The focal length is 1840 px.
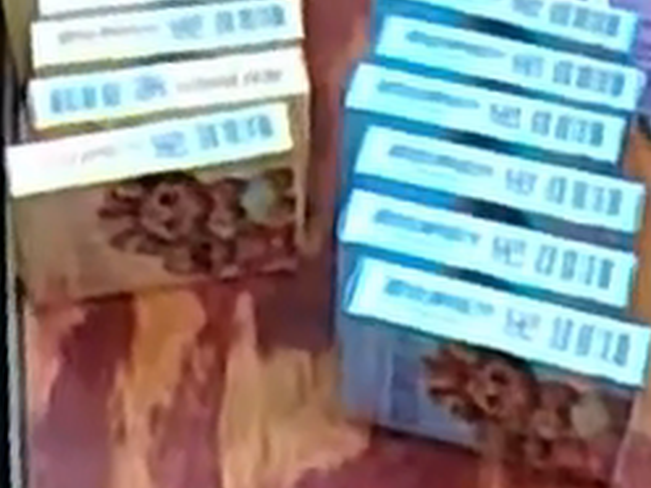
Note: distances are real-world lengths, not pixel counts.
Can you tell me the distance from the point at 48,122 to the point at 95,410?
0.098m

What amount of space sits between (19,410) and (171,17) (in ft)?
0.475

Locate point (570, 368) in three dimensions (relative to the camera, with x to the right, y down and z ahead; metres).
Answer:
(0.074, 0.038, 0.556)

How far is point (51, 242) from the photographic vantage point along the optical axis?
2.022 ft

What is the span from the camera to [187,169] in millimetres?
602

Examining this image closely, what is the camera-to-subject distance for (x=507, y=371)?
0.565m

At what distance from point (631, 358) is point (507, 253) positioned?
5.2 centimetres

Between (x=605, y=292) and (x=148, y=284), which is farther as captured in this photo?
(x=148, y=284)

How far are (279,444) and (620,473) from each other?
0.113 meters

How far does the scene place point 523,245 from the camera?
1.909 feet

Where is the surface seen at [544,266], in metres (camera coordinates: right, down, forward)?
(0.069, 0.007, 0.579)

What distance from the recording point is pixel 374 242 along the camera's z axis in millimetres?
582

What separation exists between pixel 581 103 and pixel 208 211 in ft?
0.429

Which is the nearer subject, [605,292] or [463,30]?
[605,292]

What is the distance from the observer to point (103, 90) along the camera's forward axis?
24.41 inches

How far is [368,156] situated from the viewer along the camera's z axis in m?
0.605

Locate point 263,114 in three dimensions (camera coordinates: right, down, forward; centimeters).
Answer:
(-2.0, -4.3, 61.0)

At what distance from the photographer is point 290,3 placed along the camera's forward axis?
64.6cm

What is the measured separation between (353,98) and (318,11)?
4.98 inches

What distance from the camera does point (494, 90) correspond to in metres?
0.621
